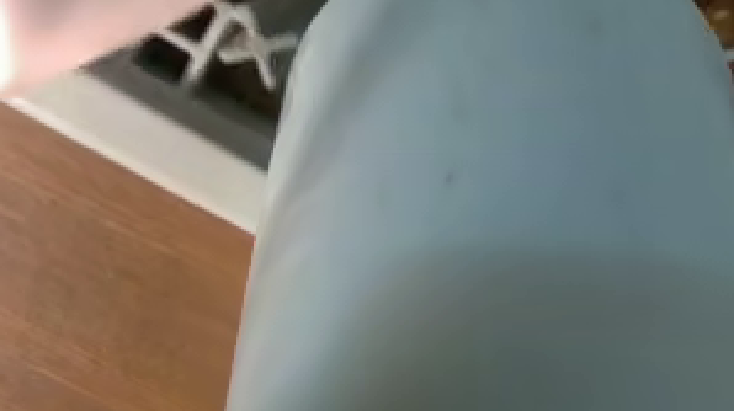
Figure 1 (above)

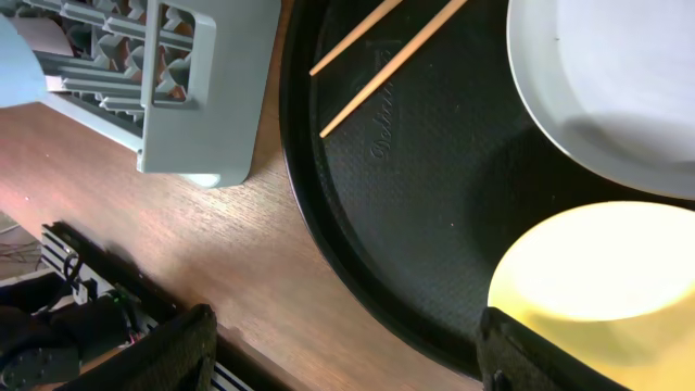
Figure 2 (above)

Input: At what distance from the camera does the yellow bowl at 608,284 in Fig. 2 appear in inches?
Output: 8.0 in.
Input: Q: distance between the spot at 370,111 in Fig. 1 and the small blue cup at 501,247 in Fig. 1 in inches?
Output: 1.0 in.
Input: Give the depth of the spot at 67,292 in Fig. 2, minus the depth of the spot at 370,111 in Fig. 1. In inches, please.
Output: 14.6 in.
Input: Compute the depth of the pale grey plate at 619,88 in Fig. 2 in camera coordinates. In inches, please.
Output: 7.6 in.
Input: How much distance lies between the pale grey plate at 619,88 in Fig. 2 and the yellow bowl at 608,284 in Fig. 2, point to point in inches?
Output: 4.4 in.
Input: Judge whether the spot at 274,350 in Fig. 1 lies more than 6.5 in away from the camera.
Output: No.
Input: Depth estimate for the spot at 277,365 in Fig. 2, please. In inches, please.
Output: 13.7 in.
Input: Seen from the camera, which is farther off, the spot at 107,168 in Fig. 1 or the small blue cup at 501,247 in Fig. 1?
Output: The spot at 107,168 in Fig. 1.
